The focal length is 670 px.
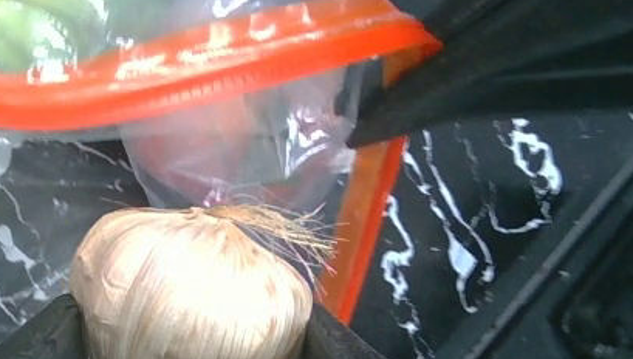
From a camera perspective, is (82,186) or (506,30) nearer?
(506,30)

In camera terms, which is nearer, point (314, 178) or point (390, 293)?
point (314, 178)

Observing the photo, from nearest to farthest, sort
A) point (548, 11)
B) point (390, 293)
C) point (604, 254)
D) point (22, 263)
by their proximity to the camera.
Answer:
point (548, 11)
point (22, 263)
point (390, 293)
point (604, 254)

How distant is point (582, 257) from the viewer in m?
0.394

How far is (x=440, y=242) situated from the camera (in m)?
0.336

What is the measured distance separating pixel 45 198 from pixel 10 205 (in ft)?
0.042

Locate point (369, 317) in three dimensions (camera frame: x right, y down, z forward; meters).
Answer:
(0.023, 0.063, 0.306)

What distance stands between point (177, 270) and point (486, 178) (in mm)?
266

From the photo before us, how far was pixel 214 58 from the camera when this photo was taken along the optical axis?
0.381ft

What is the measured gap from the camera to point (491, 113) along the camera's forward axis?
0.602 feet

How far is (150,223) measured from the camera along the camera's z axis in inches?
4.90

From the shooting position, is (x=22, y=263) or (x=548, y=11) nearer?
(x=548, y=11)

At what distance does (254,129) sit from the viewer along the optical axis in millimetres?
173

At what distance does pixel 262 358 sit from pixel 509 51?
82mm

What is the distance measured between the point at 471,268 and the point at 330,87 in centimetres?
20.3

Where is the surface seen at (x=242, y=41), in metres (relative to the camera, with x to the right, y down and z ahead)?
(-0.013, -0.024, 0.119)

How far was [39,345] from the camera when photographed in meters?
0.104

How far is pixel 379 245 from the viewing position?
0.313m

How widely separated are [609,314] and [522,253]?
0.068 meters

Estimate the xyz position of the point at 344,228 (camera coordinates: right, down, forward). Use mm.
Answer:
(7, 15, 200)

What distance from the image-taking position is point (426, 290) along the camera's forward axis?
12.90 inches

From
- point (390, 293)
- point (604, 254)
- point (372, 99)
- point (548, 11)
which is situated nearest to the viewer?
point (548, 11)

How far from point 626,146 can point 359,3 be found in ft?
1.119
